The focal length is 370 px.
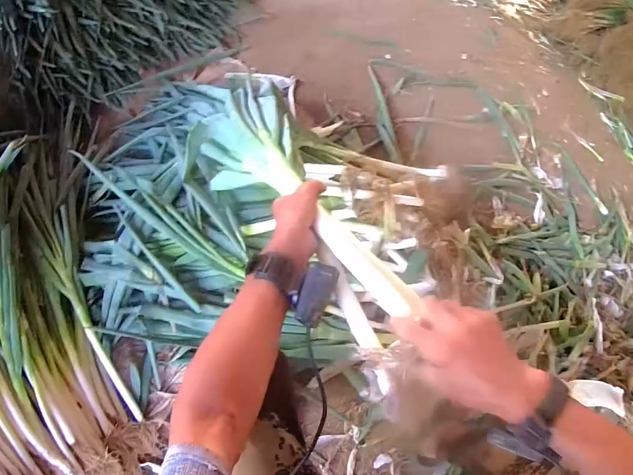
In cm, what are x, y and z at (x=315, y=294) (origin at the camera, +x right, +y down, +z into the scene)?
(-0.2, 6.0, 39.8)

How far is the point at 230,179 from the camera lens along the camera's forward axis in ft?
2.222

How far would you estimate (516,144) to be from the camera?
1.437m

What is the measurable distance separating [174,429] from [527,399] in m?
0.326

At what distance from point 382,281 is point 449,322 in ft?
0.296

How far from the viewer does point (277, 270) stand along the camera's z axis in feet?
1.333

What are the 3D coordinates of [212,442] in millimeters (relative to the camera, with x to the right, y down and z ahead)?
(-99, 162, 270)

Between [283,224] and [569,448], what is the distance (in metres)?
0.399

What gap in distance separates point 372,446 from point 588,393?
539 mm

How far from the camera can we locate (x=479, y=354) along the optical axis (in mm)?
304

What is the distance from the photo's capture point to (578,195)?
1.387 metres

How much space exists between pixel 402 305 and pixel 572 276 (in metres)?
1.120

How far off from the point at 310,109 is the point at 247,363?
106.1cm

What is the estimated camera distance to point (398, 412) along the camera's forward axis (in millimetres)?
827

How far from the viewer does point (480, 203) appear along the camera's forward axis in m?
1.222

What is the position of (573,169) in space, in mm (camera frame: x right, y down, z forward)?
(1167, -361, 1420)

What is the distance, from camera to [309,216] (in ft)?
1.533

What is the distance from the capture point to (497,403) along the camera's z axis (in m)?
0.285
